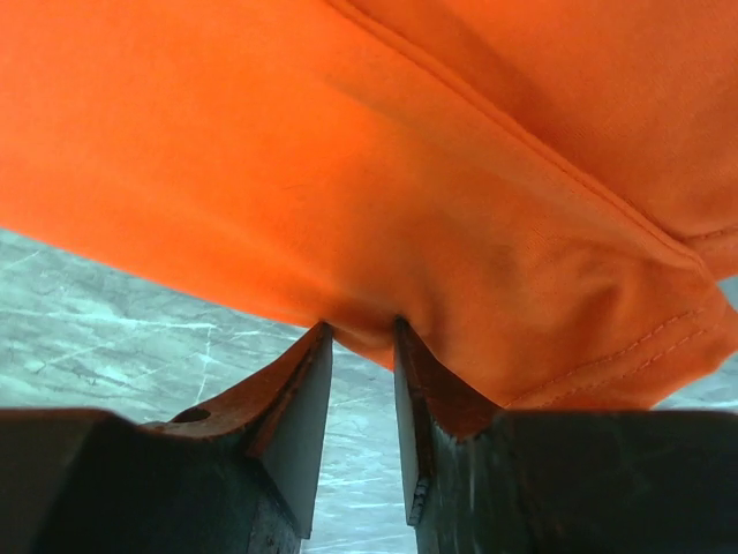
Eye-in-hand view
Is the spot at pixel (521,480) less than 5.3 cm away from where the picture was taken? Yes.
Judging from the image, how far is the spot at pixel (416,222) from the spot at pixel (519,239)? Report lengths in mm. 29 mm.
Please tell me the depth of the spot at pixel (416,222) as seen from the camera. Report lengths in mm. 122 mm.
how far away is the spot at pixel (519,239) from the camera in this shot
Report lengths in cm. 12.5 cm.
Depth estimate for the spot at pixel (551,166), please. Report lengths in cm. 10.8 cm.
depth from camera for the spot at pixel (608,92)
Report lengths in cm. 9.7 cm.
